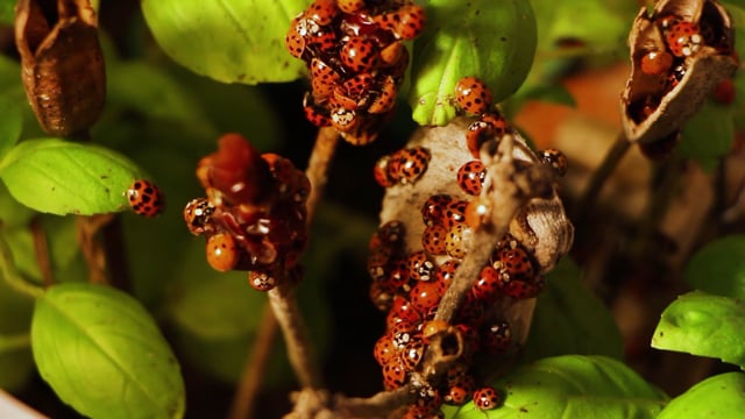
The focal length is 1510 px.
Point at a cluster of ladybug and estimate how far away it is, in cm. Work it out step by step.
Location: (250, 212)
Edge pixels: (225, 135), (275, 285)
Apparent span = sqrt((275 - 225)^2 + (285 - 135)^2) = 158 px
Physical span ≈ 2.4 cm
Distance from the camera = focal length * physical span / apparent span = 1510 * 2.4 / 158 = 22.9 cm
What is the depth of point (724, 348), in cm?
24.2
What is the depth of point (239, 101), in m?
0.39
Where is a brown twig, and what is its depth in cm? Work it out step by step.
Location: (295, 334)
Edge pixels: (278, 282), (312, 388)
Apparent span = sqrt((312 - 278)^2 + (388 - 282)^2) = 111 px
Physical span ≈ 2.0 cm
Distance from the camera = focal length * physical span / apparent span = 1510 * 2.0 / 111 = 27.2 cm
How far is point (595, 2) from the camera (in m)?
0.33
